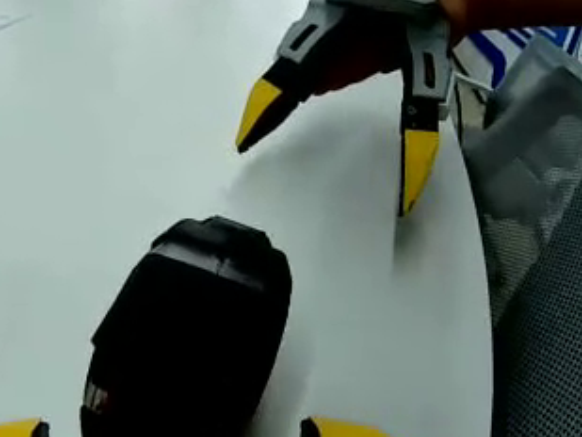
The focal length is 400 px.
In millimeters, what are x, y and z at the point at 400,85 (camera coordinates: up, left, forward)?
(174, -152, 501)

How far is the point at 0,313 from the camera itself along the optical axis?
0.149 metres

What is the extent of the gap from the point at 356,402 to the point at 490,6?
0.320 metres

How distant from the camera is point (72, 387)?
0.141 m

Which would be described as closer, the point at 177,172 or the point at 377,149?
the point at 177,172

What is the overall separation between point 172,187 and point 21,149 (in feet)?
0.382

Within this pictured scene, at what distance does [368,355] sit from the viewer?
0.653 ft

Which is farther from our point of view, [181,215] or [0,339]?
[181,215]

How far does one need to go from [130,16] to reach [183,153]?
1.104ft

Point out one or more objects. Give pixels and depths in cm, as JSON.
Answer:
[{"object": "tape measure", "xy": [185, 345], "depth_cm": 8.8}]

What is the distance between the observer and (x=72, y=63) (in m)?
0.339

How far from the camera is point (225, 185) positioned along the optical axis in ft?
0.854

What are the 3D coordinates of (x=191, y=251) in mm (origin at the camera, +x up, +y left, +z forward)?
(-8, 25, 99)

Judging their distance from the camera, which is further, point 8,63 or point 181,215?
point 8,63

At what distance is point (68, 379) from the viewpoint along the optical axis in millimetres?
142

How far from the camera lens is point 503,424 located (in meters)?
0.214

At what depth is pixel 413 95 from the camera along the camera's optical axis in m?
0.233

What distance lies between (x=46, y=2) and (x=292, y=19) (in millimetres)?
404
